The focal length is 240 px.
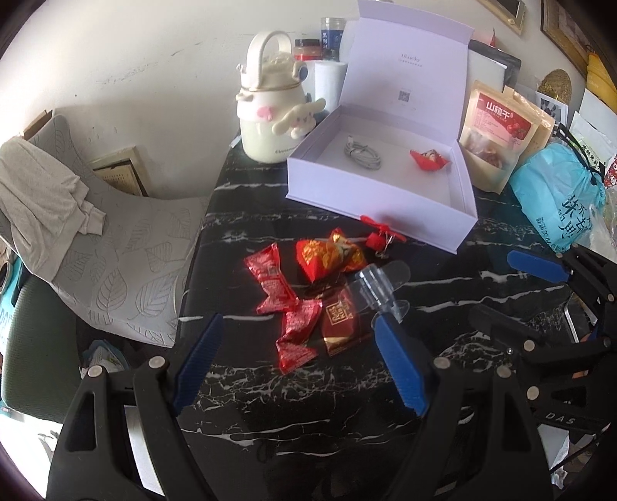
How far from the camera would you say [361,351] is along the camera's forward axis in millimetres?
182

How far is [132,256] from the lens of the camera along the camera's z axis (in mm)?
563

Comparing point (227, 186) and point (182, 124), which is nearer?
point (227, 186)

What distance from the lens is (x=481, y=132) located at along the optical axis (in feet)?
0.886

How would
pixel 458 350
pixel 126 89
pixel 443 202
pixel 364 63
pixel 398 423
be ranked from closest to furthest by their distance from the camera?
pixel 398 423, pixel 458 350, pixel 443 202, pixel 364 63, pixel 126 89

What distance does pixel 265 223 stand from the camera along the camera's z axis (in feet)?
0.878

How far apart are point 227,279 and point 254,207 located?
10.2 centimetres

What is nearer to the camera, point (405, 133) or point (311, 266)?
point (311, 266)

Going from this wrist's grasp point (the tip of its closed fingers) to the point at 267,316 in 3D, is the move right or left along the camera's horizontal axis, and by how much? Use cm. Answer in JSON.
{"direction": "left", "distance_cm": 2.9}

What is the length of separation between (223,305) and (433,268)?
22.1 centimetres

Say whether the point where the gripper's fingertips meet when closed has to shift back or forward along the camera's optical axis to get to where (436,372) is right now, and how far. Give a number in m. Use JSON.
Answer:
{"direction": "back", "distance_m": 0.066}

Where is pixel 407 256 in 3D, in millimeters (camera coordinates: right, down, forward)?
(116, 10, 241)

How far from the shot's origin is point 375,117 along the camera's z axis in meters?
0.361

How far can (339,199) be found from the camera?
0.263 metres

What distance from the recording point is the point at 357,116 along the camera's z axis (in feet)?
1.224

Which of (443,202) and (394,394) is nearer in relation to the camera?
(394,394)

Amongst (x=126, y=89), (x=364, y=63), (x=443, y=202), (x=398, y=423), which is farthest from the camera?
(x=126, y=89)

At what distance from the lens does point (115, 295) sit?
482mm

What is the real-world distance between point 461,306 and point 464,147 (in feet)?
0.936

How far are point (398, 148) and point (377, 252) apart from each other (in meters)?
0.249

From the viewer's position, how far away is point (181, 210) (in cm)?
68.4

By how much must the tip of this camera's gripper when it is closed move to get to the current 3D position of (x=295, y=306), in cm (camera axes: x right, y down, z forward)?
(-0.5, 1.5, 6.6)

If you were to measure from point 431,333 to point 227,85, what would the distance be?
2.267 ft

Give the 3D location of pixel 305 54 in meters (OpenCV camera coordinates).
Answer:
(0.012, -0.446, 0.415)

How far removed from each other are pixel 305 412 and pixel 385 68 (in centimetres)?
50.3

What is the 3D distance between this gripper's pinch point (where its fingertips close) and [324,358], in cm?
7.7

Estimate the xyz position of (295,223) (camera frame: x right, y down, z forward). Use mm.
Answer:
(-6, -28, 269)
